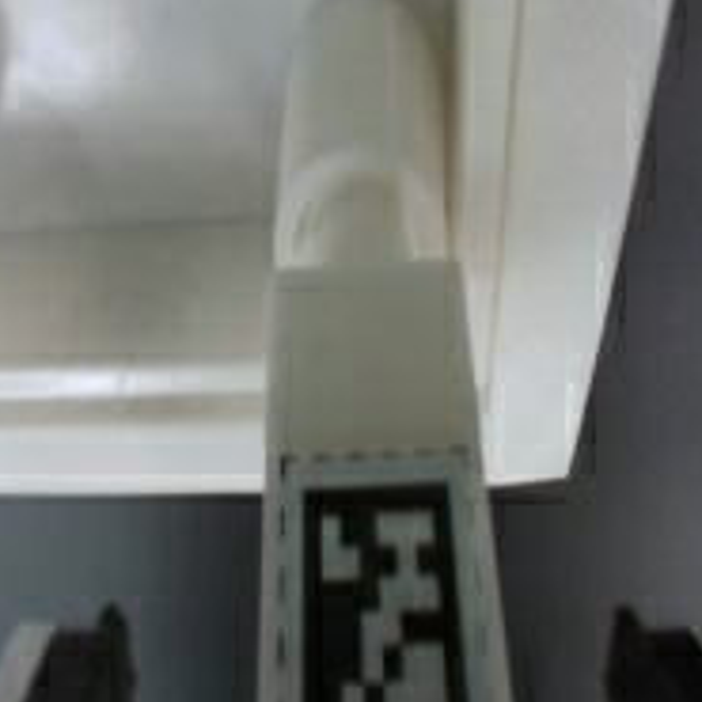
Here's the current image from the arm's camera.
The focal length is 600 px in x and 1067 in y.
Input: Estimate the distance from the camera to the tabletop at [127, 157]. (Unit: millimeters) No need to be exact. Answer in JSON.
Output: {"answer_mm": 145}
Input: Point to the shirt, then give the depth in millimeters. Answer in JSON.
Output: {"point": null, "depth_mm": null}
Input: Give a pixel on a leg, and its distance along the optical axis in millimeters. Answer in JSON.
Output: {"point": [373, 385], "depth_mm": 91}
